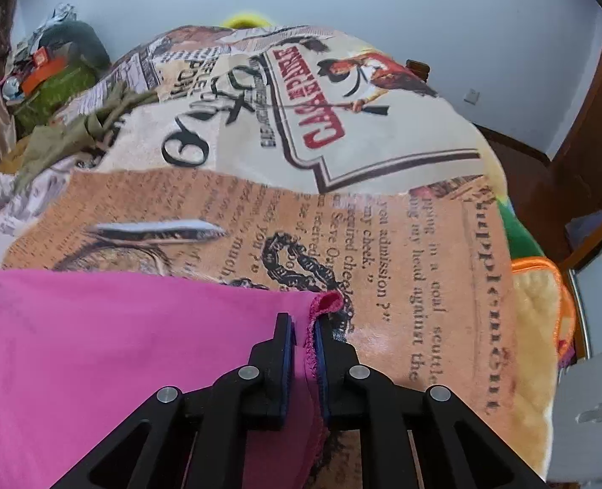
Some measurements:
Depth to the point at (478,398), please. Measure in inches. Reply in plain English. The camera sees the point at (478,398) at a depth of 3.9 in.
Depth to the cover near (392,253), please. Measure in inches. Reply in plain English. The camera sees the cover near (392,253) at a depth of 6.1 in.
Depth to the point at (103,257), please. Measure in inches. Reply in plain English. The camera sees the point at (103,257) at a depth of 5.8 in.
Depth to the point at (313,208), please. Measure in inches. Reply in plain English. The camera sees the point at (313,208) at a depth of 7.1 in.
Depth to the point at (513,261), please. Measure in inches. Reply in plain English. The camera sees the point at (513,261) at a depth of 5.4 in.
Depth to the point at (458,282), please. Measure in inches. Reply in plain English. The camera sees the point at (458,282) at a depth of 5.4 in.
